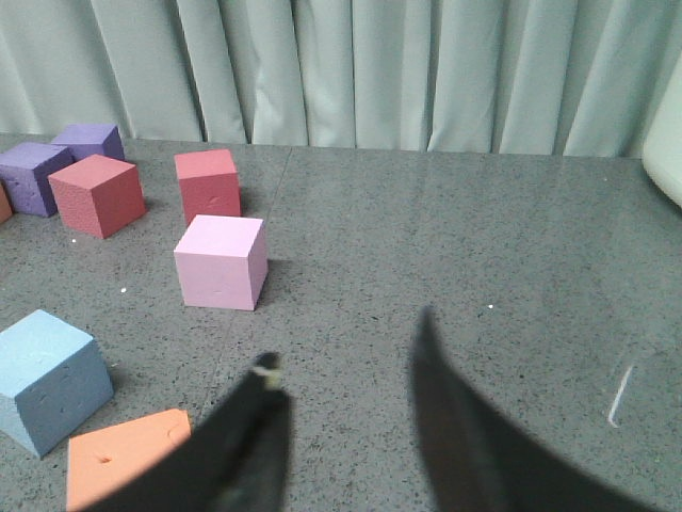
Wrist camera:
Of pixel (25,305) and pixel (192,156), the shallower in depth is pixel (25,305).
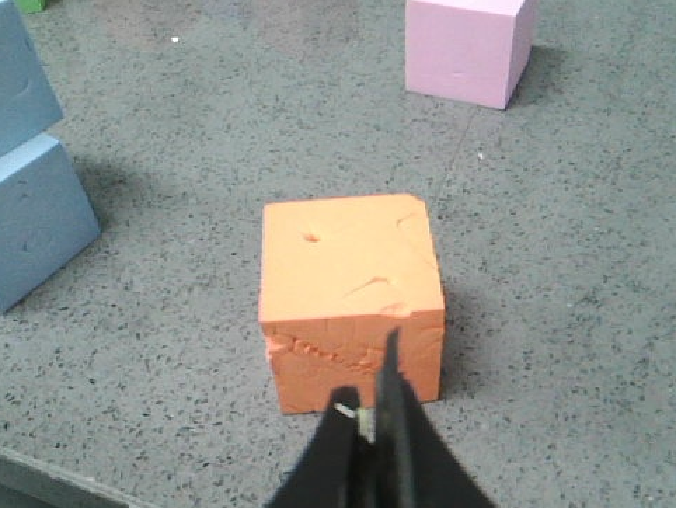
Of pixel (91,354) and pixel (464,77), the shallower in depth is pixel (91,354).
